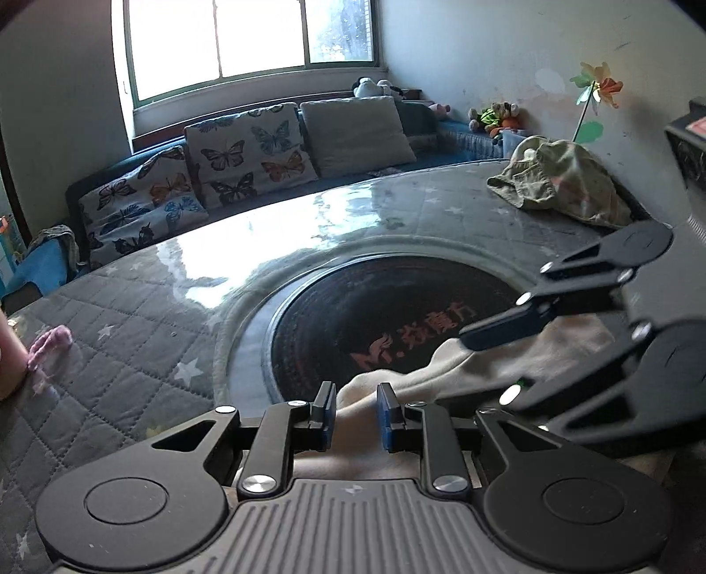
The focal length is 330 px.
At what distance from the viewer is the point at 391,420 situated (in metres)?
0.110

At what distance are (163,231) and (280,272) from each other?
3.993 feet

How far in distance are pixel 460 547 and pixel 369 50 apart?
323.7cm

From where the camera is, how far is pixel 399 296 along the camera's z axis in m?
0.290

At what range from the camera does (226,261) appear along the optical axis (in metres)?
0.356

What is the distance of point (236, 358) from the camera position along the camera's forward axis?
24.2 centimetres

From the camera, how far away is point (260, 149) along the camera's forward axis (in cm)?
146.8

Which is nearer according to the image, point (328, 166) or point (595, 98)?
point (595, 98)

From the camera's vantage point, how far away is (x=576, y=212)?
15.96 inches

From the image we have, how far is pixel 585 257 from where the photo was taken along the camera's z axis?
0.154 metres

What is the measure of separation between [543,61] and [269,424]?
6.938 feet

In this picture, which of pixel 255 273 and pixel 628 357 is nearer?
pixel 628 357

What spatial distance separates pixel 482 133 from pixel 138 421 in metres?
2.132

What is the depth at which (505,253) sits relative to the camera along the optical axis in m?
0.336

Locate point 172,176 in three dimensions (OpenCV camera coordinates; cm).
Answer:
(-89.1, -64.8, 131.7)

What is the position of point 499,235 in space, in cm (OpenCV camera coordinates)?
(17.6, -9.2, 37.0)

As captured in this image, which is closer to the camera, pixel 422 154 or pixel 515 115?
pixel 515 115

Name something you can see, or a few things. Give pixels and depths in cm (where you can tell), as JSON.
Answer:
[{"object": "black box", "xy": [689, 146]}, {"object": "cream garment", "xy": [446, 371], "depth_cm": 19.7}, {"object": "grey quilted table", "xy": [133, 353], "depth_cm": 24.4}, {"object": "crumpled olive garment", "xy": [561, 181], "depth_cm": 41.6}, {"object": "black round hotplate", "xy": [375, 309], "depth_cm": 27.8}]
